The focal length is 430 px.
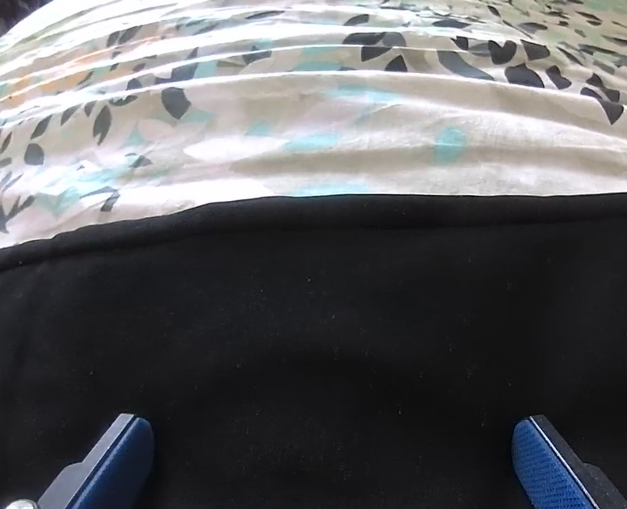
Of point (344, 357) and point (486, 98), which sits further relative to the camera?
point (486, 98)

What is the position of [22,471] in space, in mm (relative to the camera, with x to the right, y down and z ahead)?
(-84, 58, 88)

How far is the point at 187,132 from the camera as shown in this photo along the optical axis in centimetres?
19.2

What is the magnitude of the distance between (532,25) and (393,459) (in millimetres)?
415

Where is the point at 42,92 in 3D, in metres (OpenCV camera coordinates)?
(-0.220, -0.137, 0.278)

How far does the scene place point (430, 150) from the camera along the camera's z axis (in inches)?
6.75

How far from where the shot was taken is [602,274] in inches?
4.69

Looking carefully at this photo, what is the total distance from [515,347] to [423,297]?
30 mm

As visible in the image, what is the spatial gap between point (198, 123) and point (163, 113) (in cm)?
2.7

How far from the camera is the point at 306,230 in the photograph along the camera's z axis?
0.139m

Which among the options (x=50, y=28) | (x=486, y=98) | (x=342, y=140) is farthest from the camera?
(x=50, y=28)

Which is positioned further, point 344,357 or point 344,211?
point 344,211

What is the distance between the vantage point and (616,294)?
0.370ft

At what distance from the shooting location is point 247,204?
14.7 centimetres

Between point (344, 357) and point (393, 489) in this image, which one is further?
point (344, 357)

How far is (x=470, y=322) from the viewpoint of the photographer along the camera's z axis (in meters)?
0.112

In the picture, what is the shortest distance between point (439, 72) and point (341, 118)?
0.085 metres

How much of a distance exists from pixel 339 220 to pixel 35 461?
0.396 ft

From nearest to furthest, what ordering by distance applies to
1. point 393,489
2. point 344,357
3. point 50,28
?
1. point 393,489
2. point 344,357
3. point 50,28

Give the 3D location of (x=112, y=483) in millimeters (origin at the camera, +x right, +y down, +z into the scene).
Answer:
(-46, 49, 77)

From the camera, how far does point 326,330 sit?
11.2 cm

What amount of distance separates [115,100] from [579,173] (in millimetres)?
245

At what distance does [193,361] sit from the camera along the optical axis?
10.8cm
